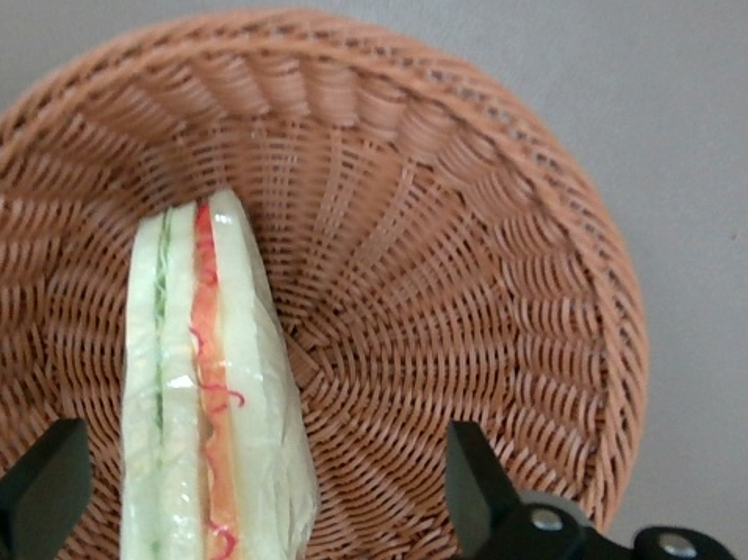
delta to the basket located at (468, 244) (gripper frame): 3 in right, then 1 in up, then 4 in forward
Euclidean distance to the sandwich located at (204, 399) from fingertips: 2 in
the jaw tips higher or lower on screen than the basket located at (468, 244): lower
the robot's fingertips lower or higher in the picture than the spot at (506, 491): higher
